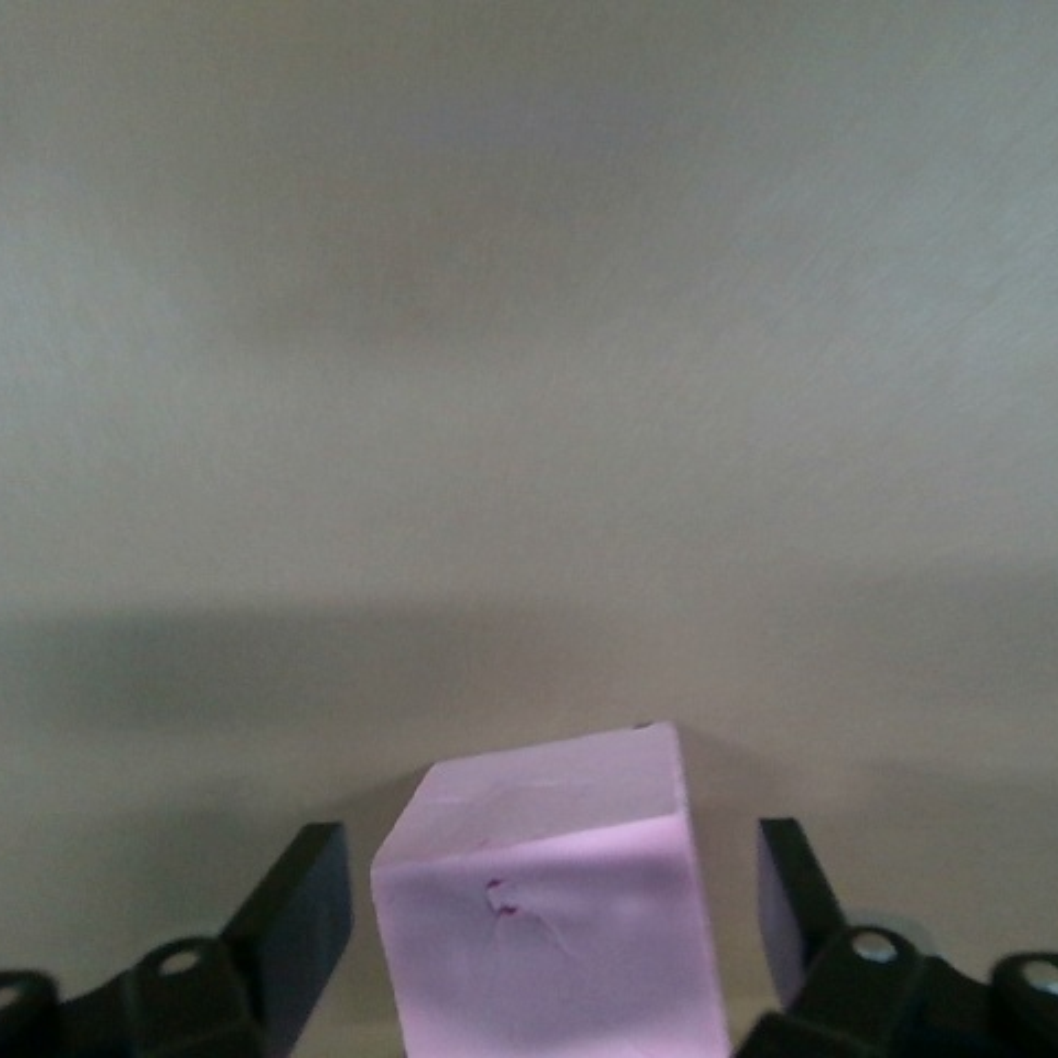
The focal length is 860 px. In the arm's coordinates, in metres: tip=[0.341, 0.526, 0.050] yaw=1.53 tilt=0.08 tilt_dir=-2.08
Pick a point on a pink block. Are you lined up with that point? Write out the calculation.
Pink block: pixel (552, 907)
Where the gripper would land: (554, 842)
Offset right in the image ~ -0.001 m
Offset up in the image ~ -0.012 m
Image right, in the arm's axes = (cos(yaw), sin(yaw)) = (cos(1.53), sin(1.53)) = (0.041, 0.999)
Image up, in the arm's axes = (-sin(yaw), cos(yaw)) = (-0.999, 0.041)
Move = offset right * image right + offset up * image up = -0.001 * (0.041, 0.999) + (-0.012) * (-0.999, 0.041) = (0.012, -0.001) m
Goal = tip + move = (0.341, 0.526) + (0.012, -0.001) = (0.353, 0.525) m
Distance to move = sqrt(0.012**2 + (-0.001)**2) = 0.012 m
Lined up (within 0.02 m)? 0.012 < 0.02, so yes
